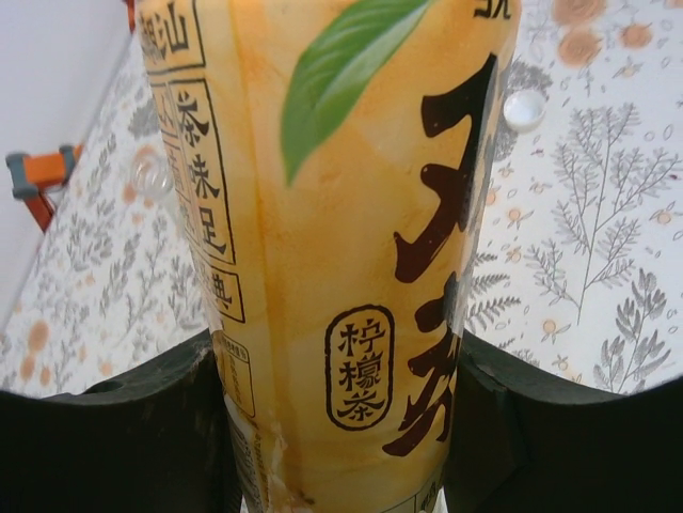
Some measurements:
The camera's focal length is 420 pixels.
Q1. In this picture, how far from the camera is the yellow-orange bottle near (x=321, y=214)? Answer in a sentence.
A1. Looking through the camera, the yellow-orange bottle near (x=321, y=214) is about 0.055 m away.

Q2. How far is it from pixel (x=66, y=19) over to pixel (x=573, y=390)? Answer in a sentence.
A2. The estimated distance from pixel (x=573, y=390) to pixel (x=66, y=19) is 0.716 m.

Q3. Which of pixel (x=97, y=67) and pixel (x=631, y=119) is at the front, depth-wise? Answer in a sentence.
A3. Depth-wise, of pixel (x=97, y=67) and pixel (x=631, y=119), the nearer is pixel (x=631, y=119).

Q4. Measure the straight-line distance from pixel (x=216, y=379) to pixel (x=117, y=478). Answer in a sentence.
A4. Measured in 3D, the distance from pixel (x=216, y=379) to pixel (x=117, y=478) is 0.038 m.

